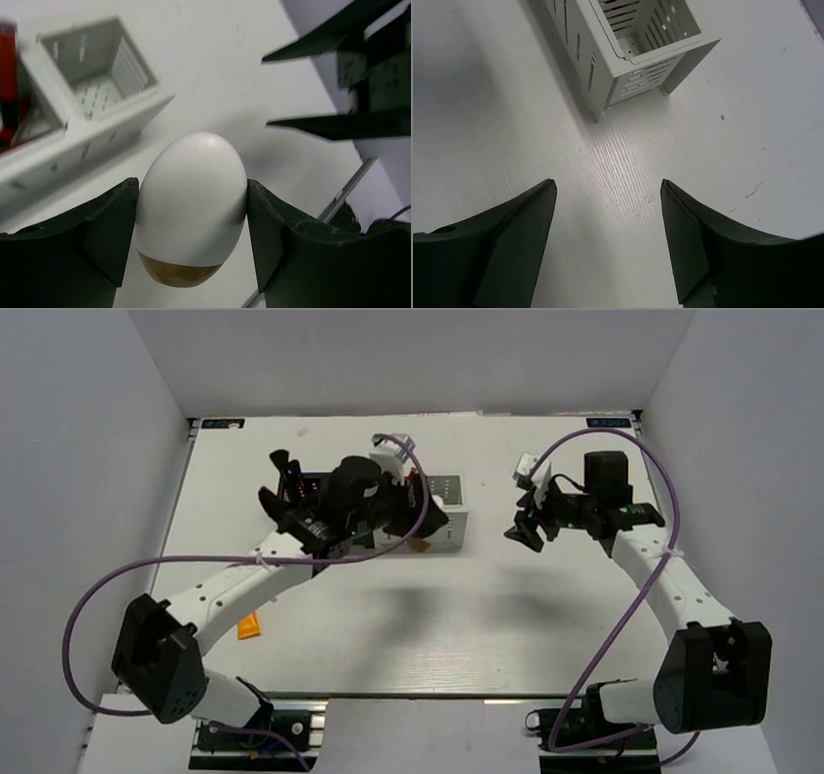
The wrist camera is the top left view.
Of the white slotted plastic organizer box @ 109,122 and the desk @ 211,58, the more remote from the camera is the desk.
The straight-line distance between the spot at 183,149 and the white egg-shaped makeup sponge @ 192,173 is 14 mm.
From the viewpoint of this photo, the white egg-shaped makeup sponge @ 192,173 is 128 mm away.
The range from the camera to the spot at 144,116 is 262 mm.
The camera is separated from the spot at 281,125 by 247 mm.
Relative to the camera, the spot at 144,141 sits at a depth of 363 mm.
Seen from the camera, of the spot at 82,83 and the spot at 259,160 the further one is the spot at 259,160.
